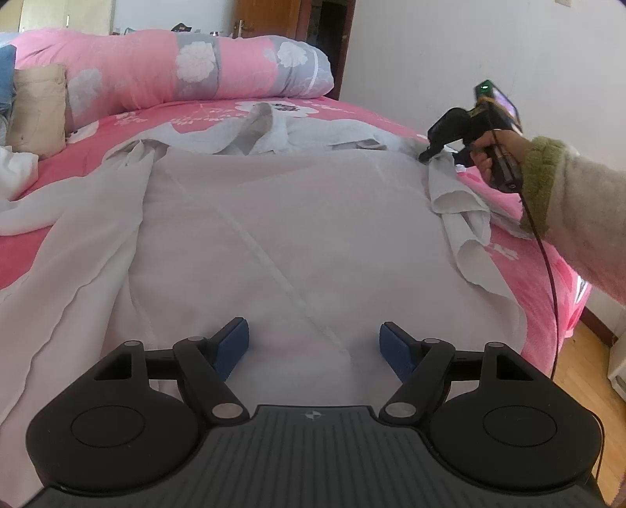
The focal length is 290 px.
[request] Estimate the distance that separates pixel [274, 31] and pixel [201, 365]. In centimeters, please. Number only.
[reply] 270.6
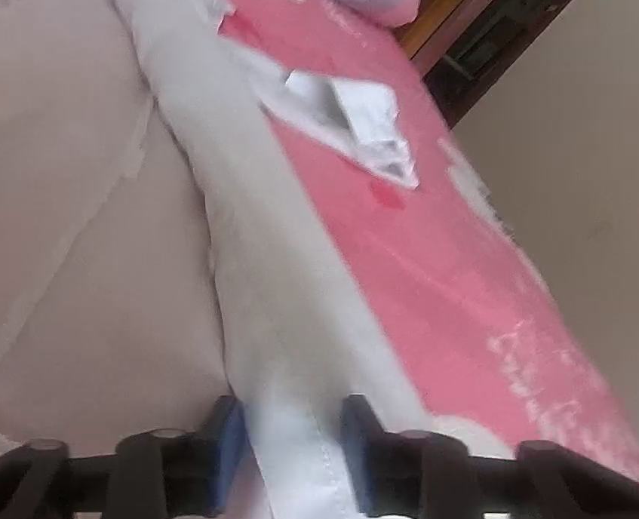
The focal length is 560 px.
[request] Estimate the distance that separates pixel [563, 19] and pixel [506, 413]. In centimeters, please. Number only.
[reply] 198.2
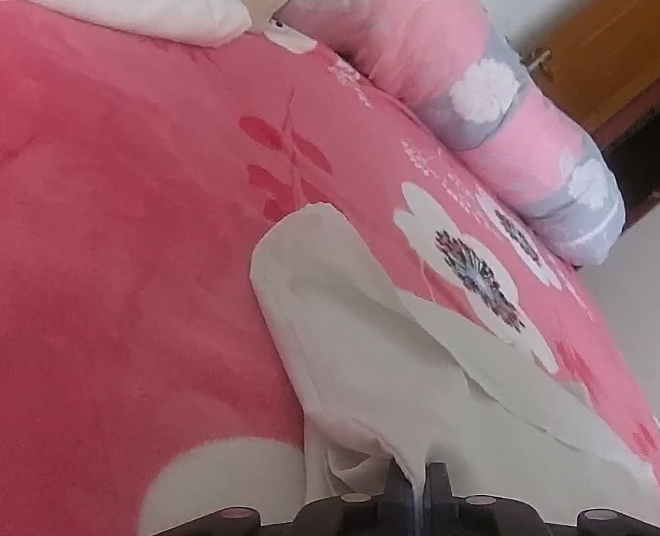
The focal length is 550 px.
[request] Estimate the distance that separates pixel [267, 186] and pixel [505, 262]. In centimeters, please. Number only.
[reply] 44.5
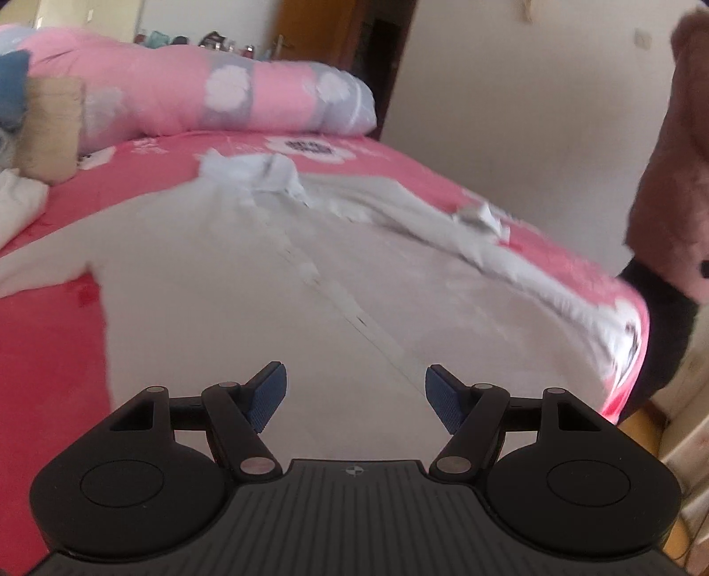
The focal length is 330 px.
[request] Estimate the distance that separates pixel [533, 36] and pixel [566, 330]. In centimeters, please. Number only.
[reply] 160.6
